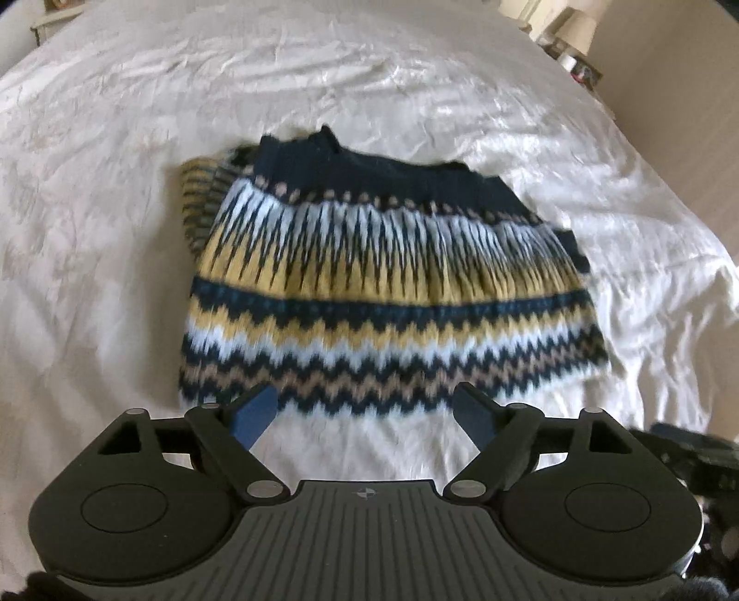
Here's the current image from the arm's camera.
<question>How far off is pixel (x=407, y=142) from whoever took this picture? Tell me briefly.</question>
<answer>Maybe 383 millimeters.</answer>
<question>Which sits closer to the camera, pixel (x=583, y=207) or pixel (x=172, y=432), in this frame? Answer in a sentence.</question>
<answer>Pretty sure it's pixel (x=172, y=432).</answer>
<question>quick q: pixel (x=264, y=34) under 780 millimeters from the cam?</question>
<answer>yes</answer>
<question>What distance is there between pixel (x=250, y=223) and pixel (x=583, y=207)? Answer in a sentence.</question>
<answer>I get 491 millimeters.</answer>
